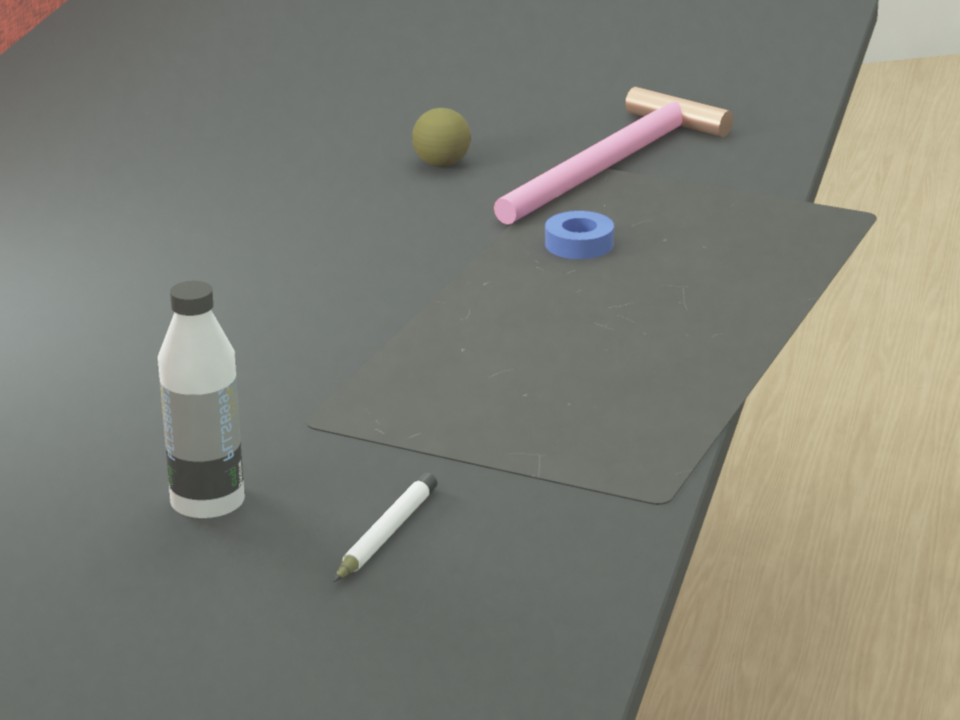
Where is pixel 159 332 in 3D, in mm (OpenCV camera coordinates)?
(-270, -23, 2004)

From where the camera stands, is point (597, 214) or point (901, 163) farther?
point (901, 163)

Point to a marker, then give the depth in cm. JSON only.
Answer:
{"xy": [386, 525], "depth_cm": 170.5}

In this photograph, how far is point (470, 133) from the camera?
2.293m

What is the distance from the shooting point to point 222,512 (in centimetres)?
174.4

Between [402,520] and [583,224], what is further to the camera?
[583,224]

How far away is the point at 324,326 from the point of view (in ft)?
6.594

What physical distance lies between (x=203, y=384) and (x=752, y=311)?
54.3 centimetres

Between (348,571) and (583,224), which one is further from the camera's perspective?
(583,224)

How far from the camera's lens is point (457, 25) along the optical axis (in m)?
2.654

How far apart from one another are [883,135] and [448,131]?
7.029 ft

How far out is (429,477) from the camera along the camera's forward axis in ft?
5.782

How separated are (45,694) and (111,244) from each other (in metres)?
0.690

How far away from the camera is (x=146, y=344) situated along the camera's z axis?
1.985 metres

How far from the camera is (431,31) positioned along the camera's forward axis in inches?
103.86

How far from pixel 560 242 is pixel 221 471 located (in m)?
0.501

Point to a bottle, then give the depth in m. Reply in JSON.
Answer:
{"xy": [200, 407], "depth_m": 1.699}

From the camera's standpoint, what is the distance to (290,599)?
164.6 centimetres

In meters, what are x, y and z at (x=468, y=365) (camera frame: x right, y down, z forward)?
(-0.009, 0.004, 1.942)
